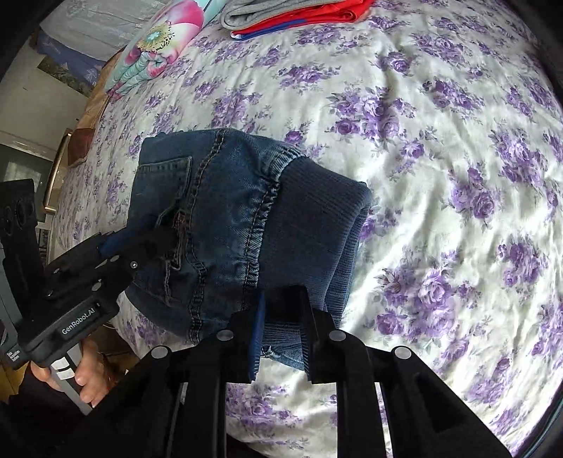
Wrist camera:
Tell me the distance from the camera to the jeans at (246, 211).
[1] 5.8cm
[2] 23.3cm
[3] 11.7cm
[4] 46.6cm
[3]

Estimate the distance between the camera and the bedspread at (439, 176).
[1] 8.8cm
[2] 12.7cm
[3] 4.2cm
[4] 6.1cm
[2]

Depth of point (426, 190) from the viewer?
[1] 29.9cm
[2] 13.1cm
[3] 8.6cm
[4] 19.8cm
[2]

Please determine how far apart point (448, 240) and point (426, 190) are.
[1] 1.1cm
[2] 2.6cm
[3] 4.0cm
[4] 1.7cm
[3]

